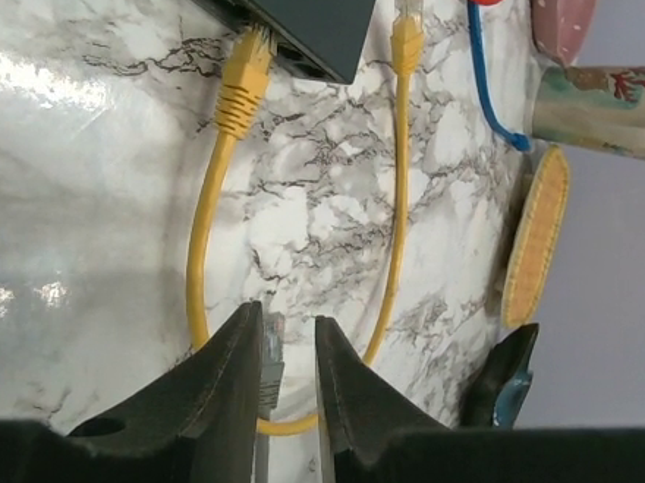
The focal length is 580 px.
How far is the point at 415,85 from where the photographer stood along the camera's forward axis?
0.323 metres

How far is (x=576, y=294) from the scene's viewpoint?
733 millimetres

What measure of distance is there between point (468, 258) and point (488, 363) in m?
0.208

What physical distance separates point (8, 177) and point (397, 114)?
0.208m

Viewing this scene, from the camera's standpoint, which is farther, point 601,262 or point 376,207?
point 601,262

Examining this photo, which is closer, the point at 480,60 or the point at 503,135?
the point at 480,60

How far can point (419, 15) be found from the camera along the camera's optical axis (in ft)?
0.869

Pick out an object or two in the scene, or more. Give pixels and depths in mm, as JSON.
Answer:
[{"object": "yellow plug", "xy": [244, 63], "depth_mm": 175}]

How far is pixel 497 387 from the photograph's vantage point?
60.8 cm

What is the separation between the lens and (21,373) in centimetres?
15.1

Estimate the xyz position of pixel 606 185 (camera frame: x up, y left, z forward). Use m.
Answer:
(0.070, -0.355, 0.723)

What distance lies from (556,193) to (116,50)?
2.106 ft

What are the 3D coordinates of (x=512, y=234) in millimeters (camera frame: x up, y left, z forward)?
(7, -204, 619)

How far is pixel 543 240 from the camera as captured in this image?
27.85 inches

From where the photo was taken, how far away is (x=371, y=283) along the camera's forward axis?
0.335 metres

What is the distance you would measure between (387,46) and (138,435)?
249 millimetres

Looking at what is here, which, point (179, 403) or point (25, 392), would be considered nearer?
point (179, 403)

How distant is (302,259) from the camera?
0.858ft
